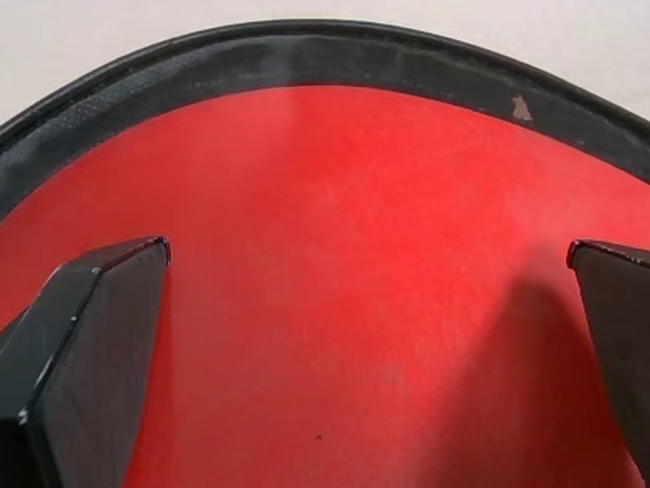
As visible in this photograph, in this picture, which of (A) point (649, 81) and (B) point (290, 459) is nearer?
(B) point (290, 459)

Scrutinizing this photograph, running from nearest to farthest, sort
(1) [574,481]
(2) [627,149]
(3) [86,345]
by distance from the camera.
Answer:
(3) [86,345] < (1) [574,481] < (2) [627,149]

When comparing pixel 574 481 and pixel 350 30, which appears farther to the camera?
pixel 350 30

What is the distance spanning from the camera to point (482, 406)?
9.9 centimetres

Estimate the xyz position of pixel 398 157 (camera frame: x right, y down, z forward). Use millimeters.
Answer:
(15, -18, 123)

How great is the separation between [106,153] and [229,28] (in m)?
0.04

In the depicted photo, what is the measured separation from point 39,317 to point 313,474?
4.7cm

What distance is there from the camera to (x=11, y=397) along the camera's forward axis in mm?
58

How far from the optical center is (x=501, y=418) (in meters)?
0.10

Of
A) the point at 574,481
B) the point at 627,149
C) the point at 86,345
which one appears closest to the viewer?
the point at 86,345

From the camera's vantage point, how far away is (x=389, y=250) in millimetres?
114

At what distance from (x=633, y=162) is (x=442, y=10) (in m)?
0.07

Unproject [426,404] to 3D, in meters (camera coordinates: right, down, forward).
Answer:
(0.016, 0.025, 0.098)

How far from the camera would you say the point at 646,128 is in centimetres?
13.4

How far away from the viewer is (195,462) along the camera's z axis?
9.3 cm

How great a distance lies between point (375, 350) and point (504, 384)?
22 mm

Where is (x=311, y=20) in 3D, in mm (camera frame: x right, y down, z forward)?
(-3, -51, 137)

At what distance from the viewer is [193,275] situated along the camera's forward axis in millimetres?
104

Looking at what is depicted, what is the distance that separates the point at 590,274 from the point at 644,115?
0.07 metres

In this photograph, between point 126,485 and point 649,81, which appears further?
point 649,81

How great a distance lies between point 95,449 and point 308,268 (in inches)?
1.93

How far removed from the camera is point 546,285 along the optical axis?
0.11 m

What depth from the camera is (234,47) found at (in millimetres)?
133
